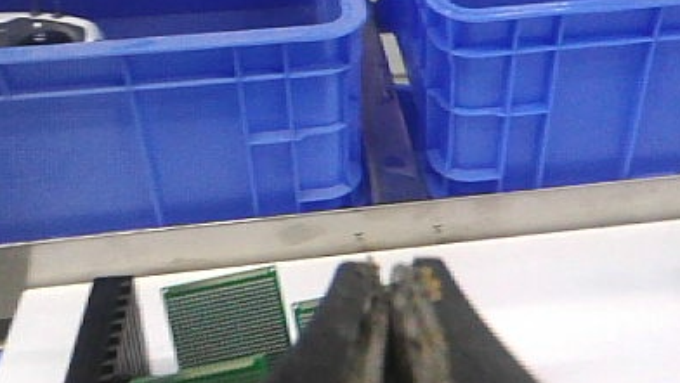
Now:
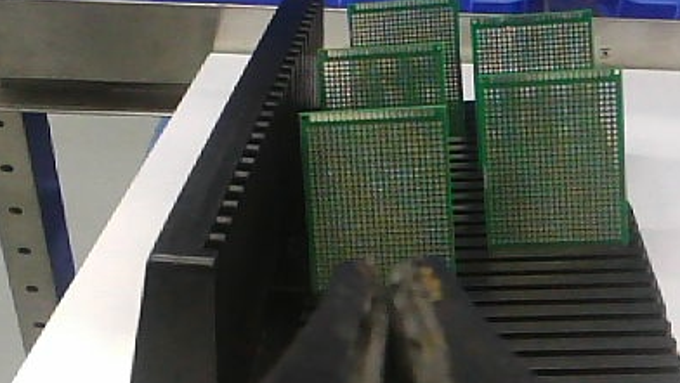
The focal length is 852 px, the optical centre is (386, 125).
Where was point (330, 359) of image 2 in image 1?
on the gripper
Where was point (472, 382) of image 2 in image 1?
on the gripper
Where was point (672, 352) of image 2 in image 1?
out of view
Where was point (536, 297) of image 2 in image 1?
out of view
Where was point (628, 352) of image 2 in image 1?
out of view
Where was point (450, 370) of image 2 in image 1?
on the gripper
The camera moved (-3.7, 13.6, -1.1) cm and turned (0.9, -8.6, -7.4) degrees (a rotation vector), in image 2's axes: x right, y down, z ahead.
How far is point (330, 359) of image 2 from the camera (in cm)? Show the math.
Same point in image 1: it moves with the camera, so can't triangulate
Depth ≈ 8.5 cm
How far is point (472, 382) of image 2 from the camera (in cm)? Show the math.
Same point in image 1: it moves with the camera, so can't triangulate
Depth ≈ 8.0 cm
